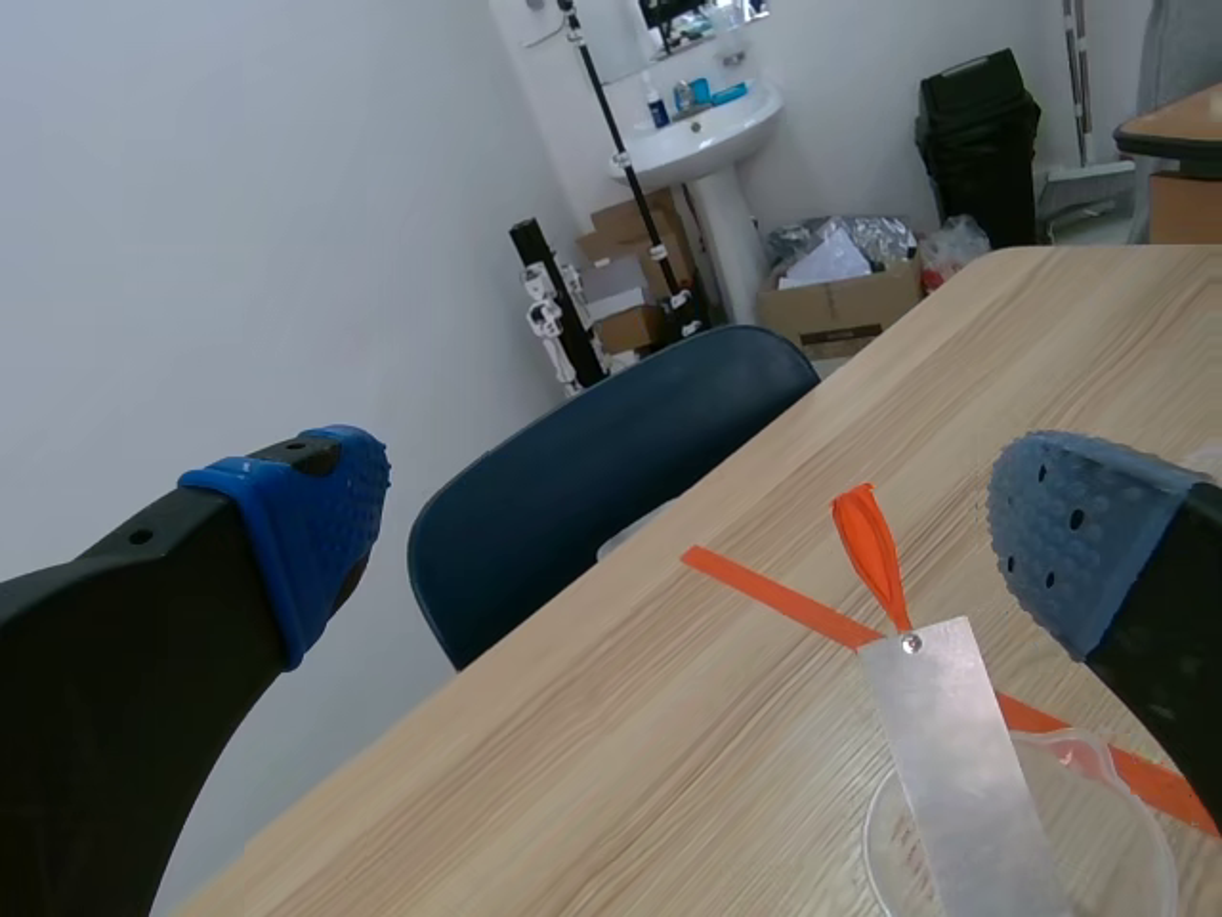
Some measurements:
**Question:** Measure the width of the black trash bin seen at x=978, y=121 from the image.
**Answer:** 32.2 centimeters

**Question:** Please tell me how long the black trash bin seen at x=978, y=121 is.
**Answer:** 46.6 centimeters

